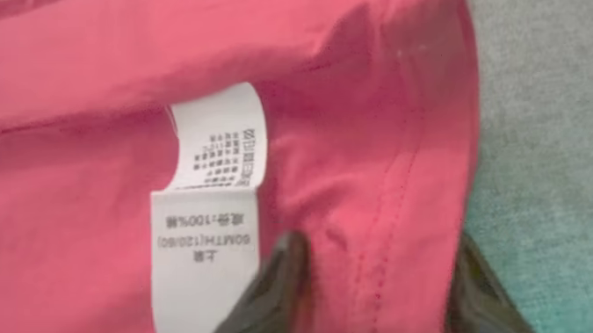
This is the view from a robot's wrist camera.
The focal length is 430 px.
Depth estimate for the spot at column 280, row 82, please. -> 0.128 metres.
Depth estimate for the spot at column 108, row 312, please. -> 0.115 metres.
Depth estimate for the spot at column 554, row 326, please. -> 0.080 metres.
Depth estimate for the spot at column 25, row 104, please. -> 0.197 metres.
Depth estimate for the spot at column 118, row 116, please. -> 0.152 metres.
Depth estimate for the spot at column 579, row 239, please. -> 0.088 metres.
